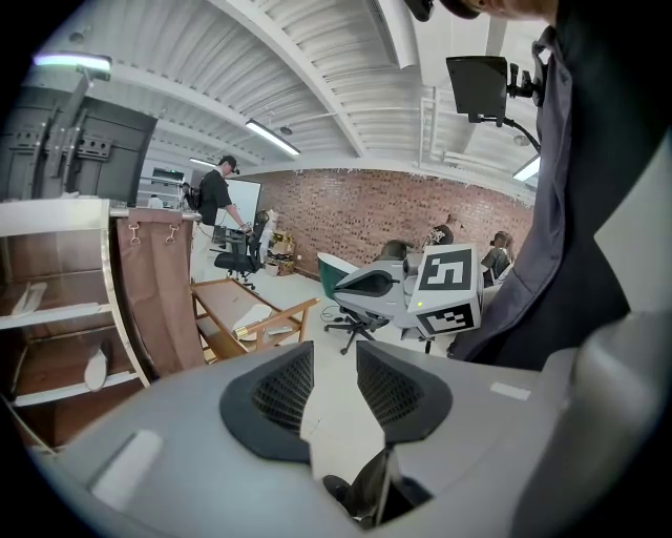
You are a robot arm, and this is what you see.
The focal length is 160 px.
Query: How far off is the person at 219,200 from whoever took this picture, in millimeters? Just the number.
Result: 1488
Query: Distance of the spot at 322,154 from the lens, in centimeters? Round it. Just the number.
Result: 341
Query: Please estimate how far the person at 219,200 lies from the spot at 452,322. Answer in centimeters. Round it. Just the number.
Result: 214
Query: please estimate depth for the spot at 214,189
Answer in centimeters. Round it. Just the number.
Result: 142
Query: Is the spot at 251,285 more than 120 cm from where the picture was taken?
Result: yep
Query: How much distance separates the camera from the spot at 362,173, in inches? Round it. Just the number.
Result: 120
